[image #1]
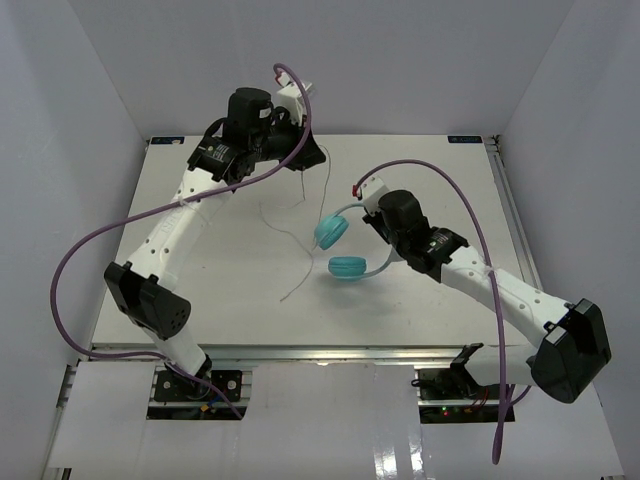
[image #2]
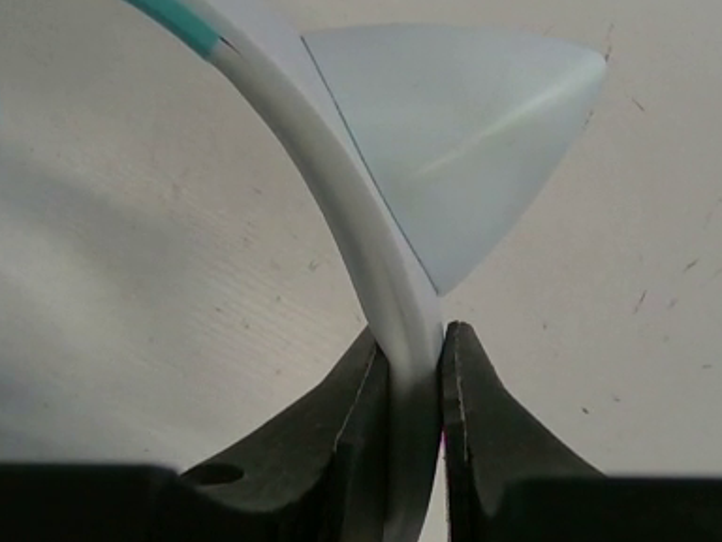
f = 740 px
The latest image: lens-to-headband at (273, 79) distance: 109 millimetres
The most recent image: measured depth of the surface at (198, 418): 312 millimetres
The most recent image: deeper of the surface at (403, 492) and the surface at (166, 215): the surface at (166, 215)
